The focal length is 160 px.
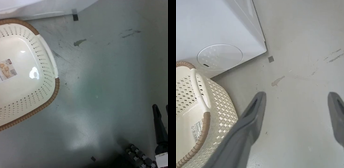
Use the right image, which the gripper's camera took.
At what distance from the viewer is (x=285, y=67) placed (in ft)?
1.50

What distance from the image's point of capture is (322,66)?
15.90 inches

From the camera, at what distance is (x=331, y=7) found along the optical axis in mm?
448

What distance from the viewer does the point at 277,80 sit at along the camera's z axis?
0.45m

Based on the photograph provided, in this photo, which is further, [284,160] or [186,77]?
[186,77]

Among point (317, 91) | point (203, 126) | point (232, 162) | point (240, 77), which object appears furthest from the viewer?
point (240, 77)

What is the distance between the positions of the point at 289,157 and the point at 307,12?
43.3 cm

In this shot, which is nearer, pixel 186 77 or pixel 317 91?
pixel 317 91

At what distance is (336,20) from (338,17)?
0.01 m

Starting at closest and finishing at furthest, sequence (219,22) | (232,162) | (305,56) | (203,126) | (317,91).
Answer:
(232,162)
(203,126)
(219,22)
(317,91)
(305,56)

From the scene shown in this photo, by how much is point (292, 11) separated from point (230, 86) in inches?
12.62

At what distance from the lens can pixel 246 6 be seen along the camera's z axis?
45.3 centimetres

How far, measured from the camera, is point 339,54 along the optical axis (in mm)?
392

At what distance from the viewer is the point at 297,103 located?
0.40 metres

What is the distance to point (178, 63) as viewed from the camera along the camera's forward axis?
40.7 centimetres

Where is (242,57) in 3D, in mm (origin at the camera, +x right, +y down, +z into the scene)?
(-48, -76, 463)

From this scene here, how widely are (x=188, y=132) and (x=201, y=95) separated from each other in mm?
240

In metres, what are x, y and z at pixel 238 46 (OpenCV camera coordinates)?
(-0.053, -0.097, 0.417)

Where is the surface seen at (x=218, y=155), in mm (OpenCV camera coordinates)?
(-18, 30, 70)

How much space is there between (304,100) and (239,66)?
242 millimetres

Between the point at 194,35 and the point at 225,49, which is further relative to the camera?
the point at 225,49

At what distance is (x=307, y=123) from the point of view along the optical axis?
1.228 feet

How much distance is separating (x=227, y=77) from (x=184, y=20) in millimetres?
236
